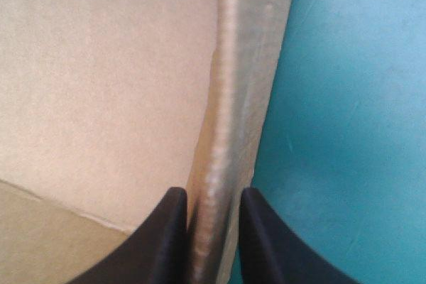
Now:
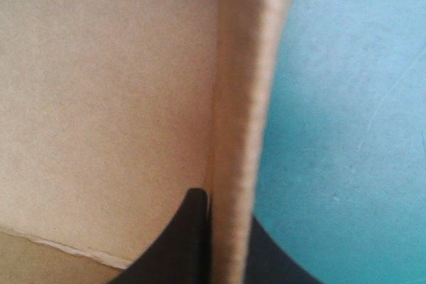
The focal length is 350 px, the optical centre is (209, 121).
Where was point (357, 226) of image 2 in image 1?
hidden
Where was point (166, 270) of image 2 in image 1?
on the gripper
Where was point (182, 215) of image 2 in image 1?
on the gripper
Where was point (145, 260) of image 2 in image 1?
on the gripper
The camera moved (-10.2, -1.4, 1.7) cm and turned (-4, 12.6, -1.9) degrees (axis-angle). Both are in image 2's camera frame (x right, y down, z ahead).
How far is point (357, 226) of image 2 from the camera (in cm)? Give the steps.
Same point in image 1: hidden, so can't triangulate
Depth: about 18.0 cm
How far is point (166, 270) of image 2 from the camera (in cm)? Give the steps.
Same point in image 1: it moves with the camera, so can't triangulate
Depth: about 7.2 cm
